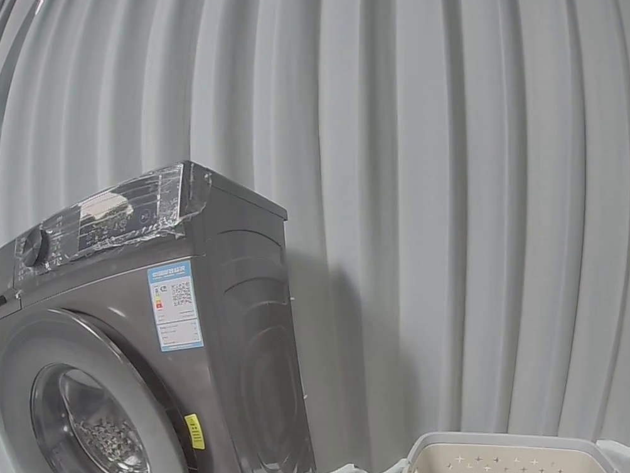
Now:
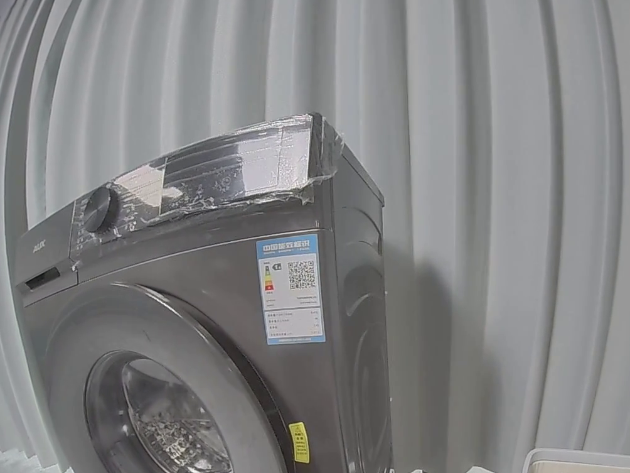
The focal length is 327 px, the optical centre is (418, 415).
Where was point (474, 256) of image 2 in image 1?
[382, 259]
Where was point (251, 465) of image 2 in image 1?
[157, 453]
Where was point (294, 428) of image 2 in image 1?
[189, 419]
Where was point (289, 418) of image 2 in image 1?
[184, 412]
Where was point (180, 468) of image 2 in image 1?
[112, 464]
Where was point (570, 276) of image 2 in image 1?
[476, 271]
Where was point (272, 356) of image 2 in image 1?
[166, 361]
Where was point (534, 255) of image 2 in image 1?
[438, 255]
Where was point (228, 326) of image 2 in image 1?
[132, 339]
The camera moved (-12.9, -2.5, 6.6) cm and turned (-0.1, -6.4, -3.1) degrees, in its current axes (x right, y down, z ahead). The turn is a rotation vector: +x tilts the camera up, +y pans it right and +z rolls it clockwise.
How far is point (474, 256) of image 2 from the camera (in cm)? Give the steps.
In image 1: (382, 259)
Lens distortion: too large to triangulate
Estimated depth ≈ 81.2 cm
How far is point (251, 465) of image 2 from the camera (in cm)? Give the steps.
In image 1: (157, 453)
Lens distortion: too large to triangulate
Estimated depth ≈ 35.7 cm
